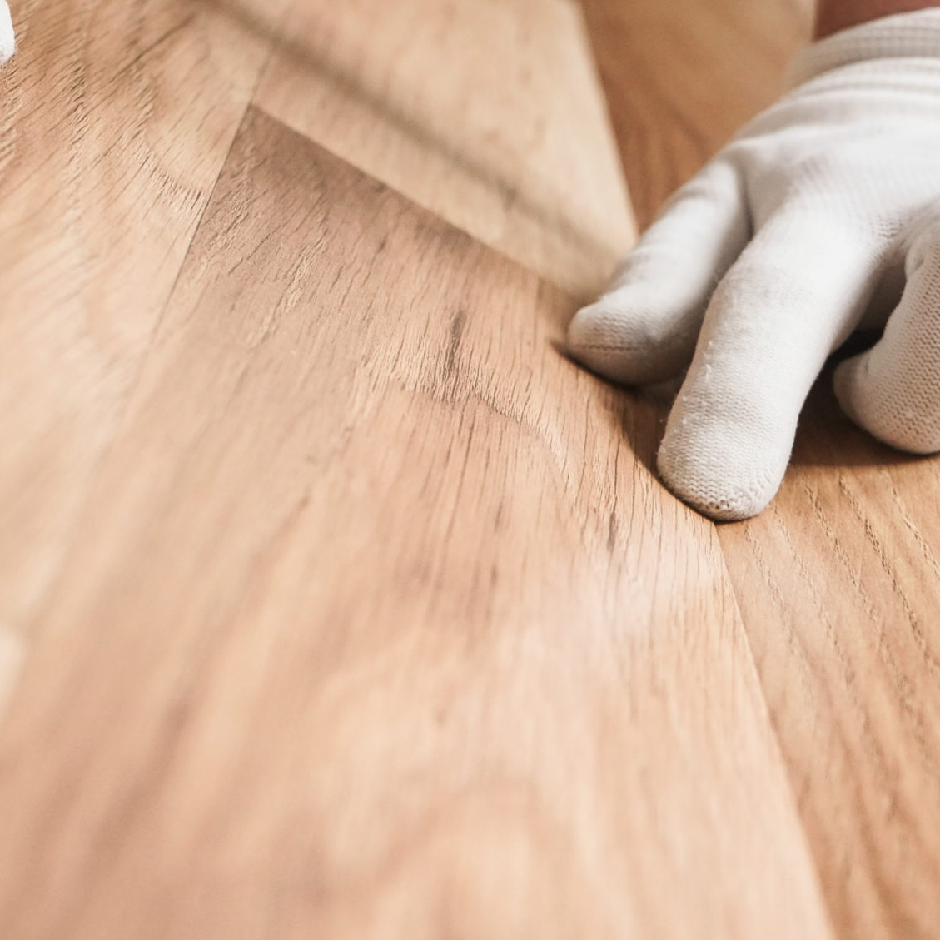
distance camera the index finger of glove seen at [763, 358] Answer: About 287mm.
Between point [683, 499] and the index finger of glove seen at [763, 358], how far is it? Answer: About 32mm.
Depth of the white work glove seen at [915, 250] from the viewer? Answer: About 305mm.
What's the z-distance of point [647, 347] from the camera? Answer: About 312mm.
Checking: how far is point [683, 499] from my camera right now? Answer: About 282mm.
